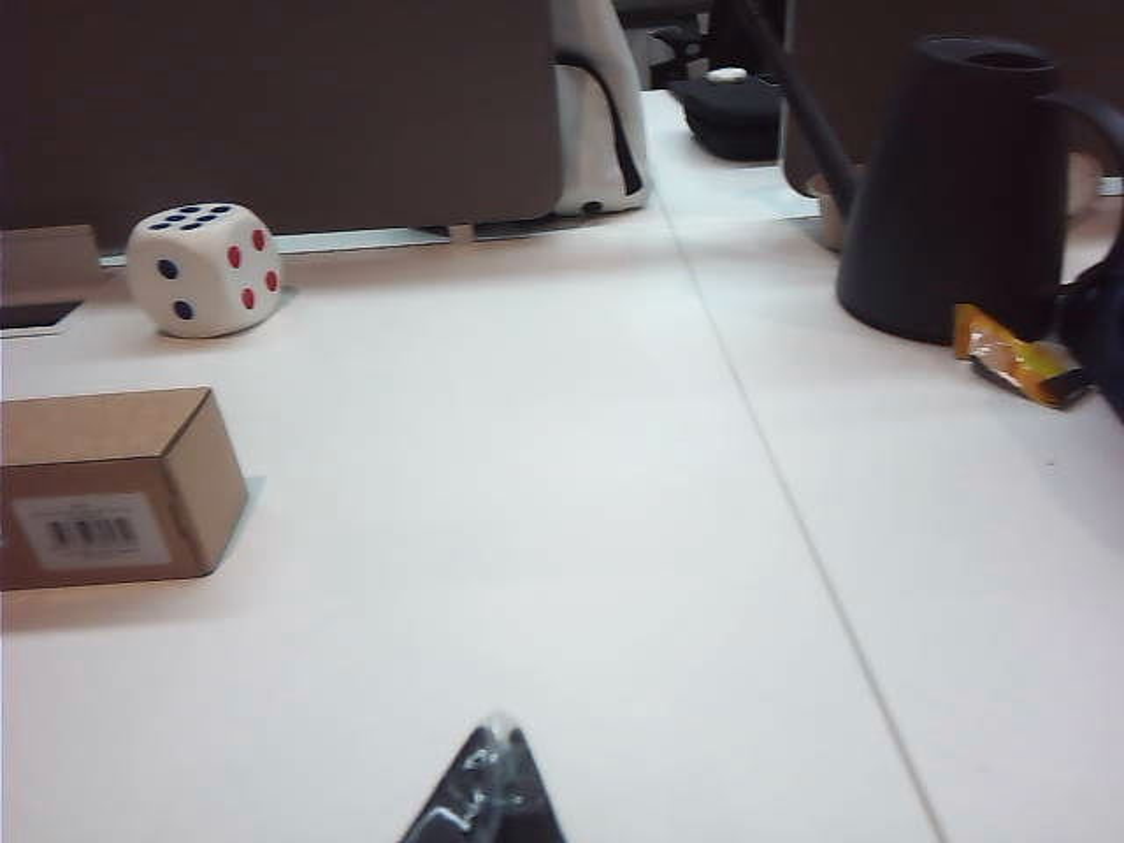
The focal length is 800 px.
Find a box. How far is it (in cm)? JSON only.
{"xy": [123, 487], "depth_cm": 34.5}
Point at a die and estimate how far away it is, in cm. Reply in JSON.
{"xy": [201, 262], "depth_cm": 56.7}
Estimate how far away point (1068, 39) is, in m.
0.644
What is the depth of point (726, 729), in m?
0.280
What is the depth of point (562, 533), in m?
0.379
